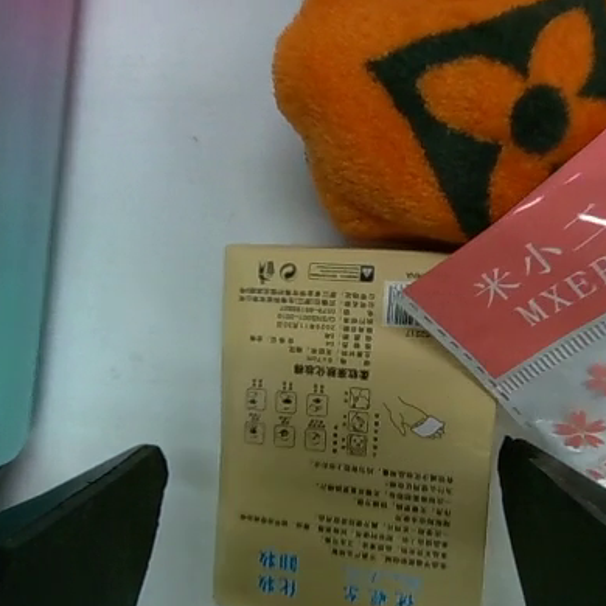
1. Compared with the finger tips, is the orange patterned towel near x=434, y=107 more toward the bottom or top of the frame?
Top
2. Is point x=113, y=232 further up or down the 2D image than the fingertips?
Up
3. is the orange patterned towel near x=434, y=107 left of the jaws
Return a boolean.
False
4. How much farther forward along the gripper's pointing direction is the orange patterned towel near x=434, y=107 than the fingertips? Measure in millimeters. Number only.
27
